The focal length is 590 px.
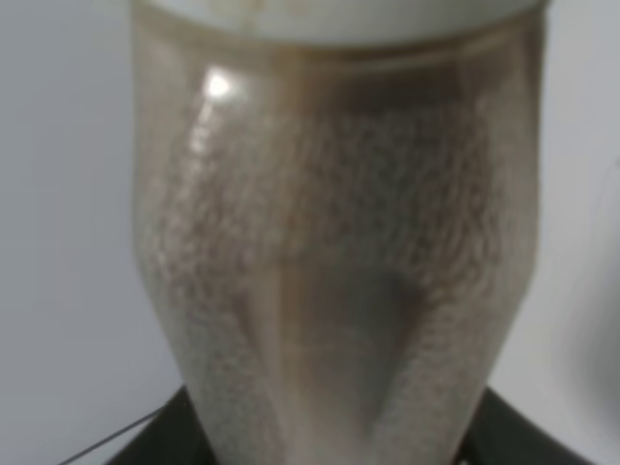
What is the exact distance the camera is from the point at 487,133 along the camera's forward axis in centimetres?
23.6

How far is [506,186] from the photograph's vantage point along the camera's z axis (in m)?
0.230
